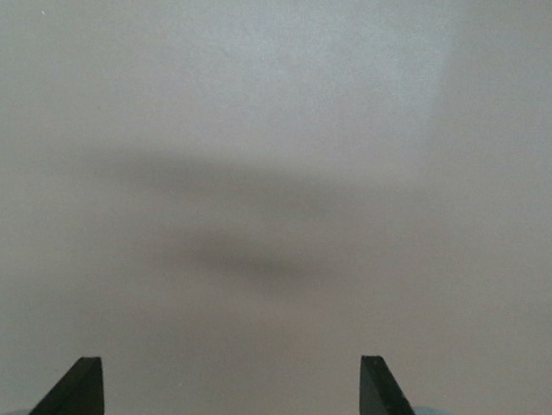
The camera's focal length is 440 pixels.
Work out how far the spot at (89, 143) is from the camera's viewpoint.
[a] 43 centimetres
[b] 76 centimetres
Answer: a
Work out how far the spot at (435, 236) is from the camera's viewpoint.
[a] 45 centimetres
[b] 64 centimetres
Answer: a
Work out how far the spot at (408, 201) is from the camera's viewpoint.
[a] 85 centimetres
[b] 23 centimetres
[c] 44 centimetres
[d] 165 centimetres
Answer: c
Work out how far the spot at (328, 9) is from the camera's viewpoint.
[a] 40 centimetres
[b] 70 centimetres
[c] 23 centimetres
Answer: a
Work out how far the spot at (231, 273) is from the camera's viewpoint.
[a] 24 centimetres
[b] 46 centimetres
Answer: b
Work out how far the spot at (91, 146) is from the camera's viewpoint.
[a] 43 centimetres
[b] 66 centimetres
Answer: a
What depth does the camera see the spot at (222, 116) at?
[a] 4 centimetres
[b] 9 centimetres
[c] 42 centimetres
[d] 20 centimetres
Answer: c
